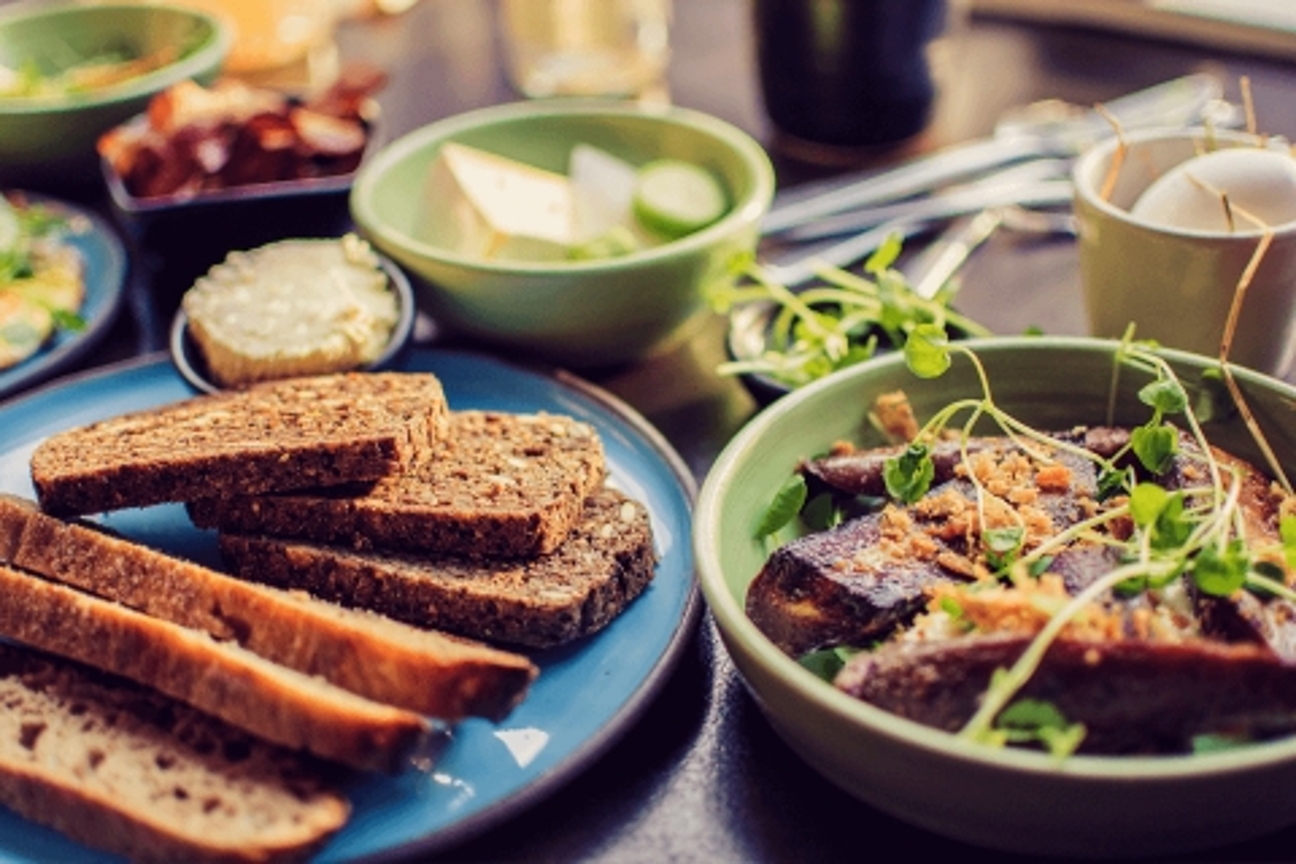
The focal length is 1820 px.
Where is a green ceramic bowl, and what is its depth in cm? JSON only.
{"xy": [568, 290], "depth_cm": 51.2}
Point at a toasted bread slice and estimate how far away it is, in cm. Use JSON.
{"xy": [476, 581], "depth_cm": 43.9}
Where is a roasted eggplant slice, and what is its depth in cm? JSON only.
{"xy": [905, 546], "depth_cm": 41.6}
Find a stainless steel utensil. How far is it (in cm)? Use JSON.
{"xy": [1005, 149], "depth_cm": 63.1}
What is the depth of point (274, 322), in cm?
51.4
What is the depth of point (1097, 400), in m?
0.46
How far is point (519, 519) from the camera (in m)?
0.45
